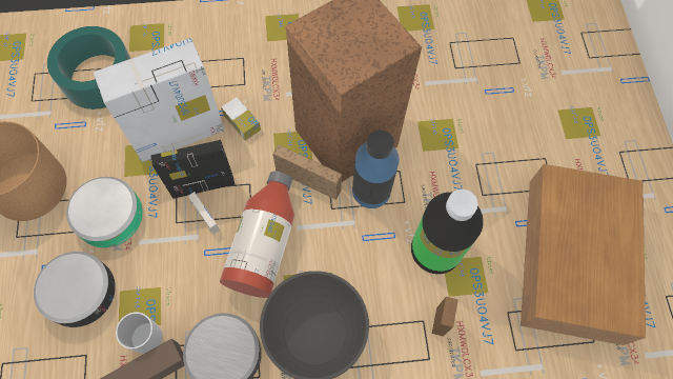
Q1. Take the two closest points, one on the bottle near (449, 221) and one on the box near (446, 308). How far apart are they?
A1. 4.2 cm

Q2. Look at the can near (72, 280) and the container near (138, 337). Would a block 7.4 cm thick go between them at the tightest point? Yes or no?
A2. No

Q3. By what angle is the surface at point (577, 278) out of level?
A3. 0°

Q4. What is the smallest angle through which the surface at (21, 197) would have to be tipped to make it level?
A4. 90°

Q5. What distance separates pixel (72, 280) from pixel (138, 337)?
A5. 10.1 cm

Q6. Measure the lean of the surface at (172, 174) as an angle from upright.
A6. 0°

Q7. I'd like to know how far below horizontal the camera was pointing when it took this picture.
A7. 67°

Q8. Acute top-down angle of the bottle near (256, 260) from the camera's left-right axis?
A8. 76°

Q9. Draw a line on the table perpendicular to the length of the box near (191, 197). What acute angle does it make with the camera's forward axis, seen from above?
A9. 54°

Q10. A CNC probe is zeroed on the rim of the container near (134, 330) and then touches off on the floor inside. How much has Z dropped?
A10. 4.9 cm

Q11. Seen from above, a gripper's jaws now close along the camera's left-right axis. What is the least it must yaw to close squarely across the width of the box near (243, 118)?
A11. 42°

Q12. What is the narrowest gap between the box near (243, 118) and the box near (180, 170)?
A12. 5.3 cm

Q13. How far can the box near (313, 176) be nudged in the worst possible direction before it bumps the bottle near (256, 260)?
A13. 1.2 cm

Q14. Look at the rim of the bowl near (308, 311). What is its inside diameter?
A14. 11.3 cm

